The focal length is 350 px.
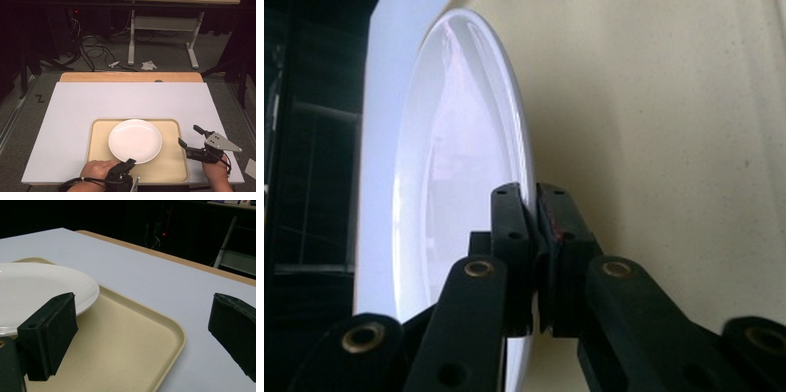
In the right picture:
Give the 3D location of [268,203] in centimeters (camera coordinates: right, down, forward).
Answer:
(-82.5, 2.4, 105.4)

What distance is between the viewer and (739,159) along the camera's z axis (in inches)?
4.89

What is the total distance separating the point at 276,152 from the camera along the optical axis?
3.676 feet

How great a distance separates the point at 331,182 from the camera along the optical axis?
161.6 cm

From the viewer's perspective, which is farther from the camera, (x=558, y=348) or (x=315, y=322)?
(x=315, y=322)

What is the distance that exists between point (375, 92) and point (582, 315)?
0.49m

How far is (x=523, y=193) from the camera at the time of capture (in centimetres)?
10.5

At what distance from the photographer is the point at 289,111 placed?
1210 millimetres

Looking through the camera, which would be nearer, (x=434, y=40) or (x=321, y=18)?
(x=434, y=40)

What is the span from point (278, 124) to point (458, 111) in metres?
1.26

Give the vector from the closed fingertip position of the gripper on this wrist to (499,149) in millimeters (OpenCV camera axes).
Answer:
(-13, -31, 71)

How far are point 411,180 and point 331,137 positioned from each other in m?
1.61

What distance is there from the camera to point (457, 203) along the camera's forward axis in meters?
0.22

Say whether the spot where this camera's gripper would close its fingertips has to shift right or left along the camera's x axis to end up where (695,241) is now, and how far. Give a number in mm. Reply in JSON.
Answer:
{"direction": "right", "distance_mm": 61}

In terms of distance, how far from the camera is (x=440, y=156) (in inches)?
9.17

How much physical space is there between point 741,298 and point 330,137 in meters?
1.81

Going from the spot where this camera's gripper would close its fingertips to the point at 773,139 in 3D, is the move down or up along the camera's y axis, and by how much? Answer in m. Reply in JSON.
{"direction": "up", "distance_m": 0.024}

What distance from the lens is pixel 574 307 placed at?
8.2 cm

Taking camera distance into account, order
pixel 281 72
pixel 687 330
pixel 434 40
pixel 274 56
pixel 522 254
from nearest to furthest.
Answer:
pixel 687 330 → pixel 522 254 → pixel 434 40 → pixel 281 72 → pixel 274 56

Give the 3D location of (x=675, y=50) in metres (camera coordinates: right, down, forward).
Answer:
(0.060, -0.058, 0.147)

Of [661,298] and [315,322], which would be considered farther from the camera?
[315,322]

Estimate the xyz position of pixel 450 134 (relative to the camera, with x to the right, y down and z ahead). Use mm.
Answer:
(-48, -39, 224)

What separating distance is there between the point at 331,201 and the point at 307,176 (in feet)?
0.52

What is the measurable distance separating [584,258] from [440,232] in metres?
0.17

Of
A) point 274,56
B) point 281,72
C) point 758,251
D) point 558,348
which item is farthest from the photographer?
point 274,56

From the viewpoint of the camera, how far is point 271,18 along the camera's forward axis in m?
1.44

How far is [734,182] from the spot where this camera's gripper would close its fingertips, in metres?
0.07
